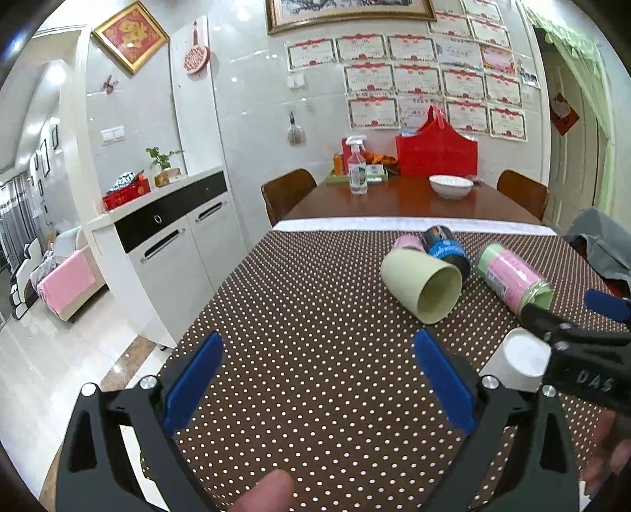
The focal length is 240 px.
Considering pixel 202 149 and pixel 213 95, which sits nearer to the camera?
pixel 213 95

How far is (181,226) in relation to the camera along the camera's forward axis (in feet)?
3.674

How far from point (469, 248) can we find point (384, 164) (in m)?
0.846

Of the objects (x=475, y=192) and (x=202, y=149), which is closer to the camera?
(x=475, y=192)

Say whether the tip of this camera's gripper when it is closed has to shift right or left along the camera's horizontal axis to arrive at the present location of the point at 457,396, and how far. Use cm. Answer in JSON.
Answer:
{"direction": "right", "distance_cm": 5.1}

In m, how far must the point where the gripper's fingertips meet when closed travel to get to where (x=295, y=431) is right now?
0.141

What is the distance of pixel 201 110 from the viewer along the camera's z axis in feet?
4.081

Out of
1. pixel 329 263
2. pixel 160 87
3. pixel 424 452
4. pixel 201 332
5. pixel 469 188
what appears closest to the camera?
pixel 424 452

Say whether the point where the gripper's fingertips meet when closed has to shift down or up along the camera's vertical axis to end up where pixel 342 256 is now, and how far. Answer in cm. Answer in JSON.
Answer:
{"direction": "up", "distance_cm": 4.8}

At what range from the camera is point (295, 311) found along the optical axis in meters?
0.347

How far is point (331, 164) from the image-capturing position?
1.315 metres

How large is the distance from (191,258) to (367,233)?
103.9 cm

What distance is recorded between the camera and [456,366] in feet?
0.252

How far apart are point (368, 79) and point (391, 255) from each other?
120.2 centimetres

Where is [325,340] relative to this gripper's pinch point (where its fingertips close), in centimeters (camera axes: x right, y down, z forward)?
(1.1, 6.1, 16.3)

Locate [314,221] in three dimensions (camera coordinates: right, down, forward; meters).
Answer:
(-0.008, -0.115, 0.655)

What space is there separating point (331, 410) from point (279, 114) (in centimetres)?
145.3

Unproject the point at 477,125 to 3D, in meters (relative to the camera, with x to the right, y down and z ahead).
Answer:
(0.898, -0.774, 0.976)

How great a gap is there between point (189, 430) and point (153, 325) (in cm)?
115.0

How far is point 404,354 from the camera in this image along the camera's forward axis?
25.5 centimetres

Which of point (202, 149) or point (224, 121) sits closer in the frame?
point (224, 121)

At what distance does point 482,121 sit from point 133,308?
7.234 ft

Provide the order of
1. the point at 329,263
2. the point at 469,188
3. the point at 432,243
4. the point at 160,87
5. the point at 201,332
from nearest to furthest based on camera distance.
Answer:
1. the point at 201,332
2. the point at 432,243
3. the point at 329,263
4. the point at 469,188
5. the point at 160,87

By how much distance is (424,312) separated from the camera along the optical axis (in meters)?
0.296

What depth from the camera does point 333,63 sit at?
99.4 centimetres

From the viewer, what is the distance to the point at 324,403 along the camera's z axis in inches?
8.50

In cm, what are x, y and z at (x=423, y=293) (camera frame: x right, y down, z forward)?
(15.1, 4.3, 32.1)
